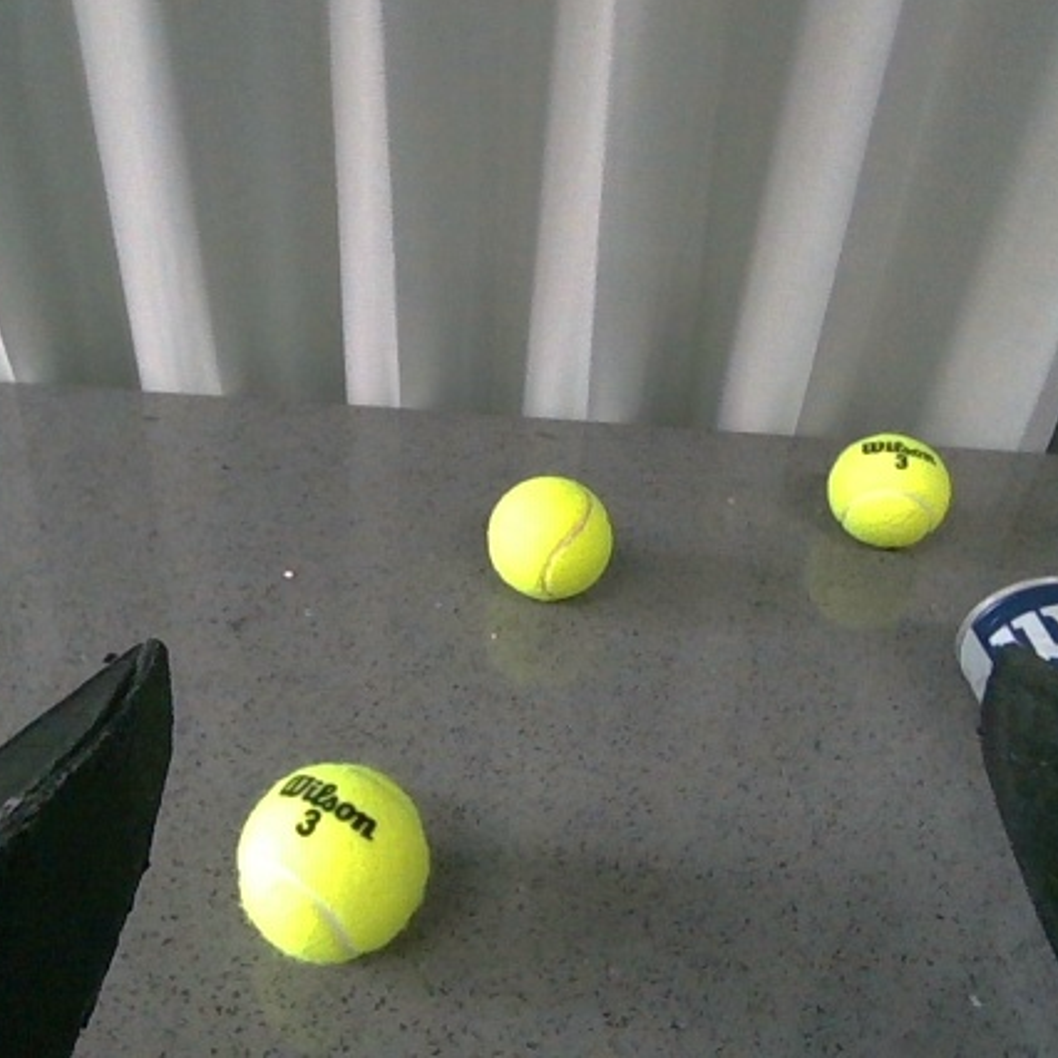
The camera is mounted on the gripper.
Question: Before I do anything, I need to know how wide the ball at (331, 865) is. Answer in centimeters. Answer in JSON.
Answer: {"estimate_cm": 6.7}

